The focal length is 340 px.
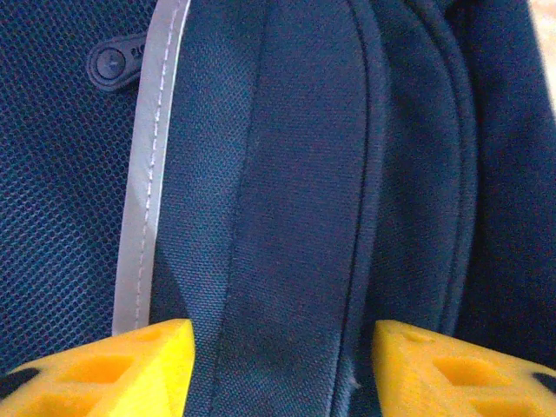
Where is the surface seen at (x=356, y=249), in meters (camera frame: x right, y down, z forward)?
(0.018, 0.010, 0.080)

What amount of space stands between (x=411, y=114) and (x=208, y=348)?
83 mm

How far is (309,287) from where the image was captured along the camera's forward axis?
0.082 m

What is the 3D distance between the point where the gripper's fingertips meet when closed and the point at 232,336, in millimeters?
15

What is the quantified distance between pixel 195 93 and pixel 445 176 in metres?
0.069

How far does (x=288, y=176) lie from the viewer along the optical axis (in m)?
0.084

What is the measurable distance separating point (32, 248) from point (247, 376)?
2.69 inches

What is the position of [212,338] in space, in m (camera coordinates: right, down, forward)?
(-0.017, 0.034, 0.088)

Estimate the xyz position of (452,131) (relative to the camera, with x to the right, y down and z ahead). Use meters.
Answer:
(0.047, -0.021, 0.092)

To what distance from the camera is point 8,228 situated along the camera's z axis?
93mm

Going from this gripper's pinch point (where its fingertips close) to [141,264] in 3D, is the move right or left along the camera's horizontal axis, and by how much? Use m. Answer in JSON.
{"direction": "left", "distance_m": 0.036}

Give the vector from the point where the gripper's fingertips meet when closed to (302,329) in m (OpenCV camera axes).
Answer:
(0.005, 0.000, -0.012)

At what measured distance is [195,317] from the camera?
0.087m

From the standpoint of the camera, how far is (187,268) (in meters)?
0.087

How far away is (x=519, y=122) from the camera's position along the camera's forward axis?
0.284 feet

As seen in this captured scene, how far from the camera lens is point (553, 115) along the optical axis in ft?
0.262

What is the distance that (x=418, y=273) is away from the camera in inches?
3.64

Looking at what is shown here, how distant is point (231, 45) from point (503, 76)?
73 mm

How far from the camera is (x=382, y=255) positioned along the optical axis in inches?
3.61

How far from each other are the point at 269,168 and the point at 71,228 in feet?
0.188

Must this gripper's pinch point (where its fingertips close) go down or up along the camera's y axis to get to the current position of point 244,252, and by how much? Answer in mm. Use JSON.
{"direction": "up", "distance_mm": 18}

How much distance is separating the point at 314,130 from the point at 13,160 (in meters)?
0.084
